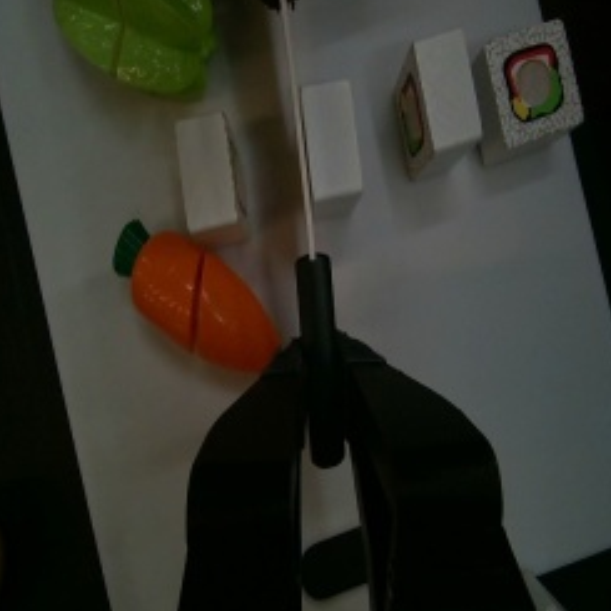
d(the orange carrot located at (205, 298), the point at (362, 260)) = 7.5 cm
camera depth of the point at (38, 71) = 19.0 cm
more distant: the point at (108, 193) or the orange carrot located at (205, 298) = the point at (108, 193)
the point at (362, 260)/the point at (382, 385) farther from lens = the point at (362, 260)
the point at (255, 362) to the point at (38, 71) straight line = 15.4 cm
the point at (255, 362) camera depth = 16.3 cm
